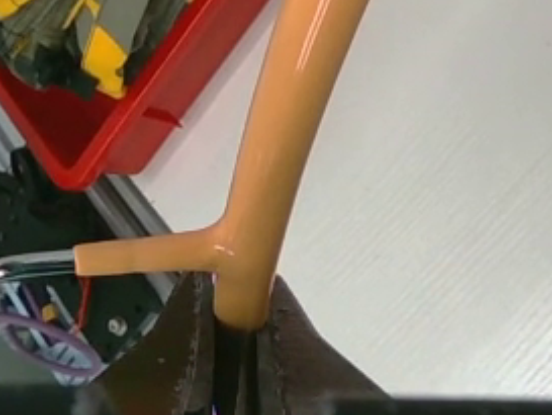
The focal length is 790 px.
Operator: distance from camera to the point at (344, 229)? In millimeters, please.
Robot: 513
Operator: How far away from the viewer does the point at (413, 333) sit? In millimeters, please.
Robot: 484
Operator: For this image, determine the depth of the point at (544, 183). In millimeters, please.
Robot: 451
